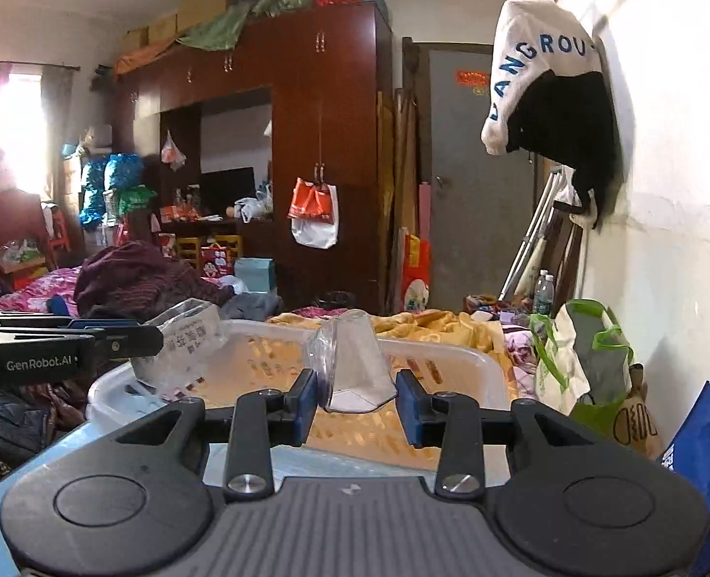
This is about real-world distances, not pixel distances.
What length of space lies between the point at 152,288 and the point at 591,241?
5.640 ft

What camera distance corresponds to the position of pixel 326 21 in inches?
81.18

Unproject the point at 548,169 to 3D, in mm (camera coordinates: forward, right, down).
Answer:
(2162, 1342, -829)

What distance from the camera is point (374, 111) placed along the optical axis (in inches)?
86.31

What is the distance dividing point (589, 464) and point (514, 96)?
1.12m

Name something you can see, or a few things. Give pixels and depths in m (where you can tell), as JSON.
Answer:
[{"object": "white slotted plastic basket", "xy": [463, 361], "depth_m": 0.284}, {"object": "clear plastic packet", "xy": [354, 368]}]

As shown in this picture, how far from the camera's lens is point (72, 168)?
2.61 m

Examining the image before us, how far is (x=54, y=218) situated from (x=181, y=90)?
1.72 metres

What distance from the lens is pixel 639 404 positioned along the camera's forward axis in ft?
2.19

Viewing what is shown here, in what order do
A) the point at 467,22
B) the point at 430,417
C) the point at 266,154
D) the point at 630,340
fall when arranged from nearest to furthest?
the point at 430,417
the point at 630,340
the point at 467,22
the point at 266,154

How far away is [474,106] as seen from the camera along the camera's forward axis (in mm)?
2274

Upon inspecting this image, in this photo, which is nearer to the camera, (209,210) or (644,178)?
(644,178)

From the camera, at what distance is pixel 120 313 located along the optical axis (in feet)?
3.22

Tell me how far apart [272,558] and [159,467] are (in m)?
0.03

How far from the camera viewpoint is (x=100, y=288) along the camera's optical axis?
1129mm

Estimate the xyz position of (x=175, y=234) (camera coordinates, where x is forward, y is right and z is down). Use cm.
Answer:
(280.5, -152.7, -46.2)

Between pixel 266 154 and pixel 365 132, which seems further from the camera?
pixel 266 154

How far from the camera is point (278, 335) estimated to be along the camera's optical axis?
13.59 inches
